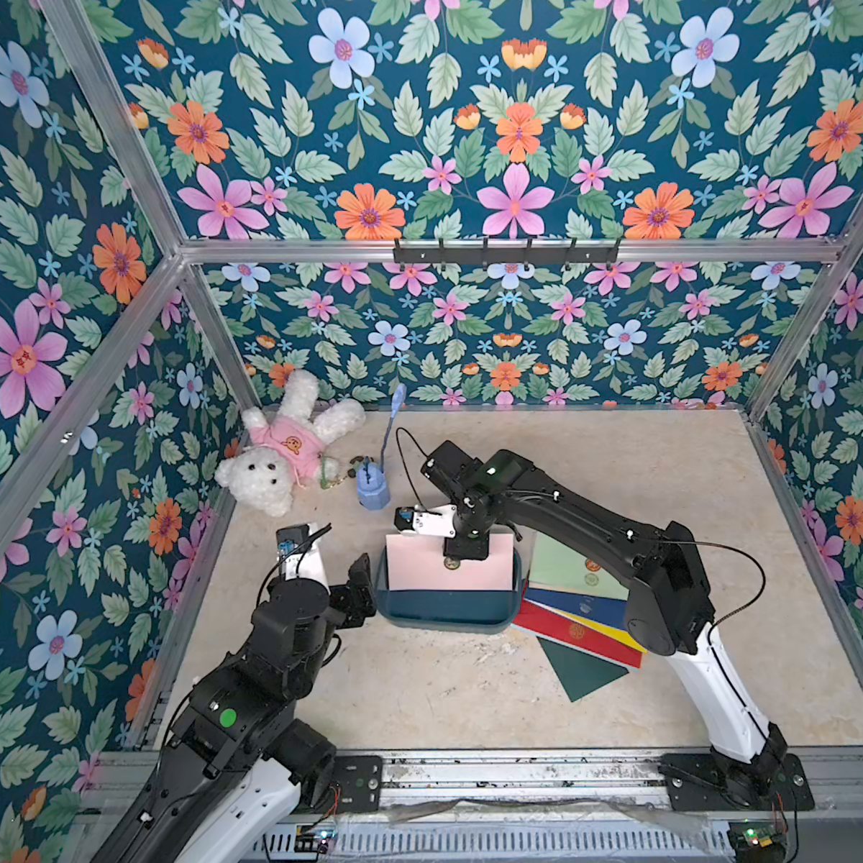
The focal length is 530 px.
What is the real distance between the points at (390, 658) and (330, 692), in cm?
10.5
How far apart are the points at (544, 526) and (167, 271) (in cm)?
78.4
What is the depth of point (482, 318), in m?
1.083
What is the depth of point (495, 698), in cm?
83.2
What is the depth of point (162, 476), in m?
0.948
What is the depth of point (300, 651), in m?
0.521
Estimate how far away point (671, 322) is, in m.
1.092
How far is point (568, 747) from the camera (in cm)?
79.4
